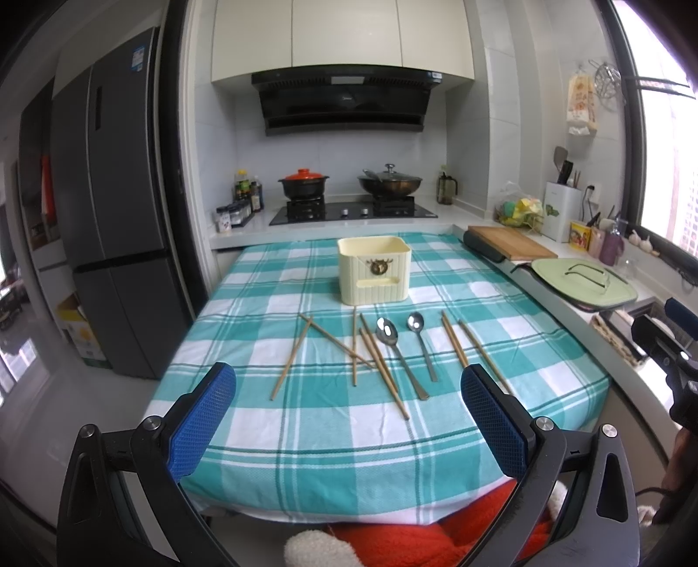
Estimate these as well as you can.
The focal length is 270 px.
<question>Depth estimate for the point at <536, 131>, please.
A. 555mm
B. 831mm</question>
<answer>B</answer>
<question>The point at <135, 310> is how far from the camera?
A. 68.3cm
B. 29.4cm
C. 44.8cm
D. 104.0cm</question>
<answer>D</answer>
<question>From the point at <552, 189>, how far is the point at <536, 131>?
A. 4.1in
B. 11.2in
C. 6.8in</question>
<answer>B</answer>
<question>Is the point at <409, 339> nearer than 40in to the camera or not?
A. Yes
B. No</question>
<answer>A</answer>
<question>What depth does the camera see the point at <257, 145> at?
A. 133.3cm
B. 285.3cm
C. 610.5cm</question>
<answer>A</answer>
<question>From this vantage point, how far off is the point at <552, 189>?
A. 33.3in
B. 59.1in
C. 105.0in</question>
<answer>A</answer>
